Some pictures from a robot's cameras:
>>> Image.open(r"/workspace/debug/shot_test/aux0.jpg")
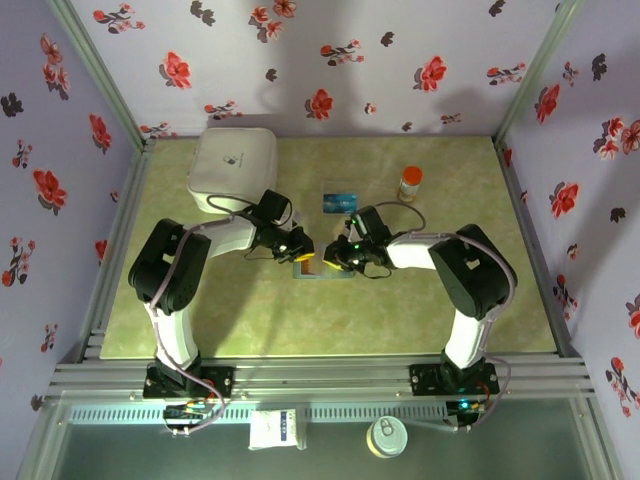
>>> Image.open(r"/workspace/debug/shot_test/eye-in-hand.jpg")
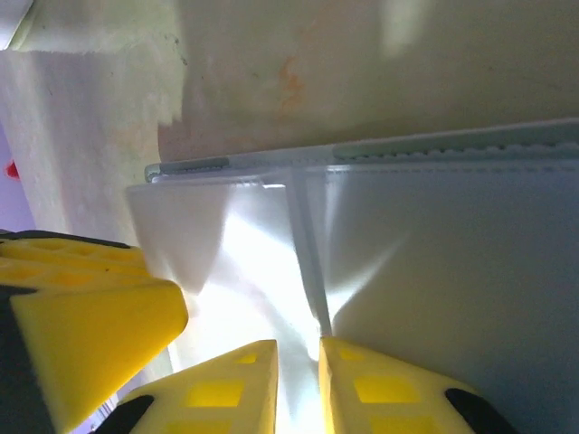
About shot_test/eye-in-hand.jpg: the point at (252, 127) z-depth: 9.9cm.
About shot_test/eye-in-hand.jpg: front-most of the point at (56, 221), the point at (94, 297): The point at (94, 297).
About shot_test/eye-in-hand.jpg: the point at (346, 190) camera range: 7.4cm.
